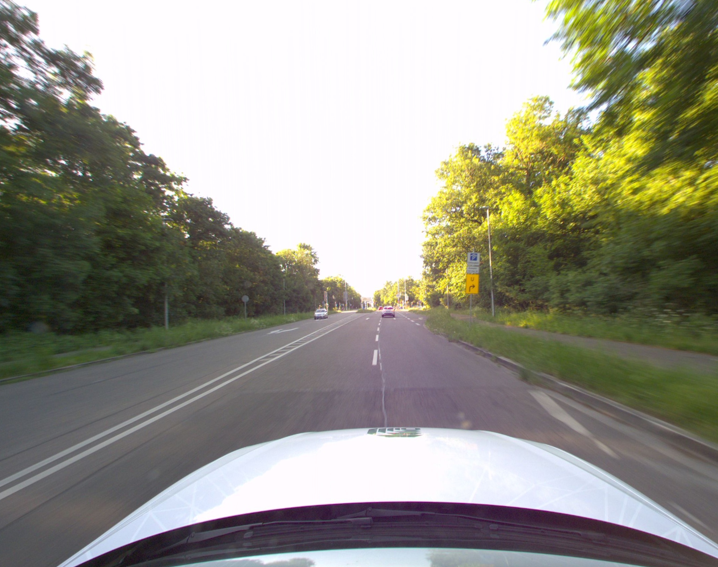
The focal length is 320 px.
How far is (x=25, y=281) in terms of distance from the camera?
16.1 meters

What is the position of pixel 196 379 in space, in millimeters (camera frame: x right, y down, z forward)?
(-3400, 2035, 7147)

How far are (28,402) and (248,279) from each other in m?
38.6

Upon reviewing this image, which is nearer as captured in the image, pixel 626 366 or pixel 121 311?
pixel 626 366

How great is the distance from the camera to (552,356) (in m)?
5.96

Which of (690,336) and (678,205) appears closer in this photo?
(690,336)

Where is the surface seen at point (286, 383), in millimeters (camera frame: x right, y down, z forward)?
(-1407, 1976, 6527)

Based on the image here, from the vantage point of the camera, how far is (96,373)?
9566 millimetres

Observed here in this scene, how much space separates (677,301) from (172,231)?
28071 millimetres

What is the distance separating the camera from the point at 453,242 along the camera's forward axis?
105 feet

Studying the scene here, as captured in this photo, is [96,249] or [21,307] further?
[96,249]

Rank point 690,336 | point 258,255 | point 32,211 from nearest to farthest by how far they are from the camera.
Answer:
1. point 690,336
2. point 32,211
3. point 258,255

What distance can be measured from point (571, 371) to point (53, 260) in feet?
71.3

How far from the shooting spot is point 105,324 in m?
21.8

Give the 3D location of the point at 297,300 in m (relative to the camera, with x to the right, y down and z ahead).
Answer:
(-12.67, 3.68, 70.72)

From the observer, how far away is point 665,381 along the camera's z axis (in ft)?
12.1

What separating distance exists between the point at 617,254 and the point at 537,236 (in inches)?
442

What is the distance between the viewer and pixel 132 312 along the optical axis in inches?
843

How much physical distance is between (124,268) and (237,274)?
3056 cm

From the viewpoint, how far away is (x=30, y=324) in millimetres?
16648

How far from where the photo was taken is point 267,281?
46844 mm

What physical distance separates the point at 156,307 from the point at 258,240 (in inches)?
989

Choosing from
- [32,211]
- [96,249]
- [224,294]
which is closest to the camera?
[32,211]
